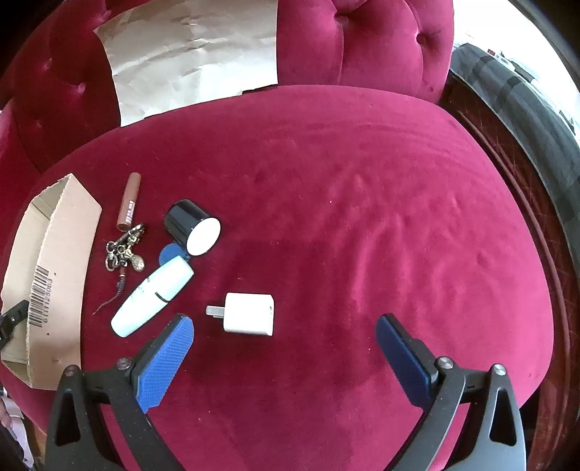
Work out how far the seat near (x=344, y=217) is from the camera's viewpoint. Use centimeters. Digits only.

19.1

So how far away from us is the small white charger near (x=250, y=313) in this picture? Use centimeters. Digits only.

13.4

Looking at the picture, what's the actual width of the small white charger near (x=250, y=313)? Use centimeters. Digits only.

2.6

